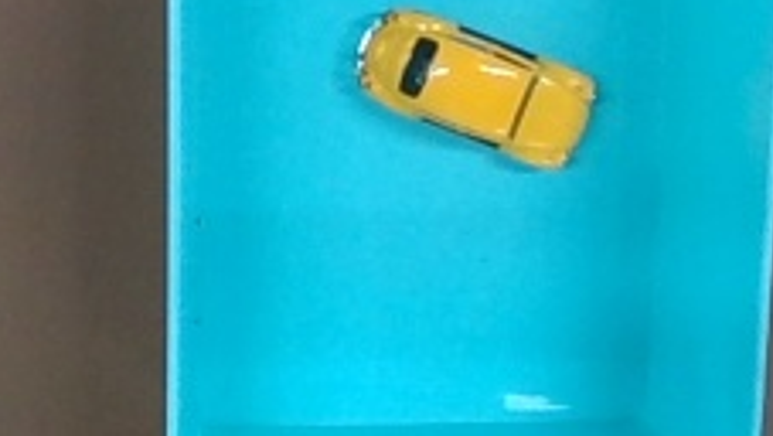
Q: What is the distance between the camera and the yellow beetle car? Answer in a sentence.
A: It's 22.9 in away.
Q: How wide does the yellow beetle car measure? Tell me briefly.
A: Around 1.7 in, I'd say.
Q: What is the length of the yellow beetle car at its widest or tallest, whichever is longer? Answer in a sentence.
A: My estimate is 4.2 in.
